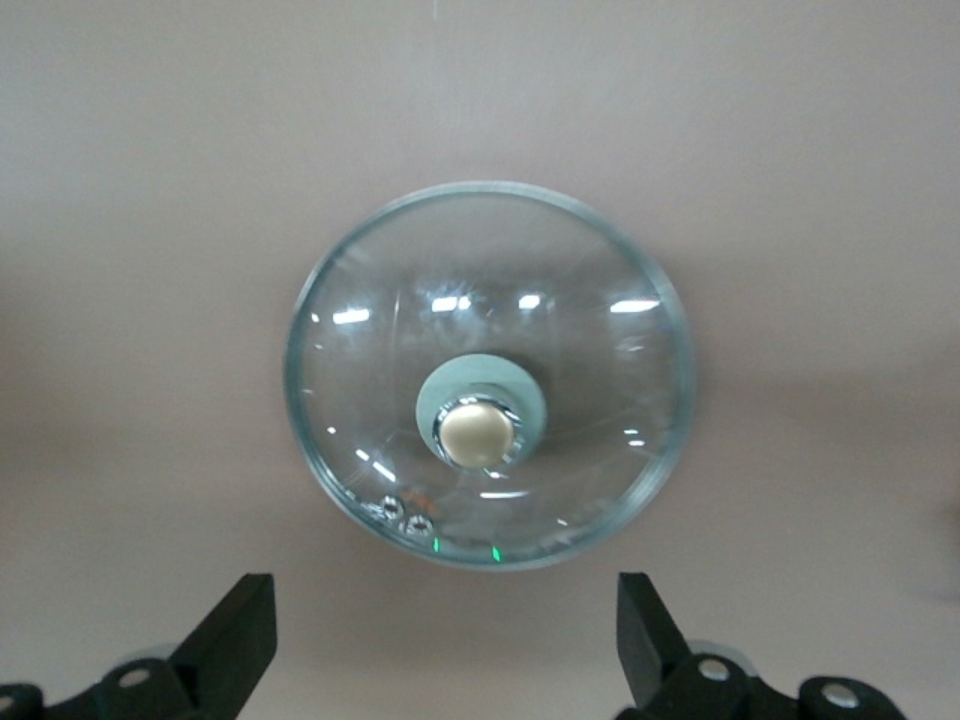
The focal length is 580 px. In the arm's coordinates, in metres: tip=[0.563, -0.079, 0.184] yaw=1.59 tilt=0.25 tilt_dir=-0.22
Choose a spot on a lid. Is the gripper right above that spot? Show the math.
Lid: pixel (488, 381)
Where the gripper would land: (478, 405)
Error right in the picture ~ 0.004 m
Error up in the picture ~ 0.007 m
Picture right, in the arm's axes = (cos(yaw), sin(yaw)) = (cos(1.59), sin(1.59)) = (-0.019, 1.000)
Picture up, in the arm's axes = (-sin(yaw), cos(yaw)) = (-1.000, -0.019)
Move = error right * picture right + error up * picture up = 0.004 * (-0.019, 1.000) + 0.007 * (-1.000, -0.019) = (-0.007, 0.004) m
New position = tip + move = (0.563, -0.079) + (-0.007, 0.004) = (0.556, -0.075) m
Length of the move = sqrt((-0.007)**2 + 0.004**2) = 0.008 m
Lined up (within 0.02 m)? 0.008 < 0.02, so yes
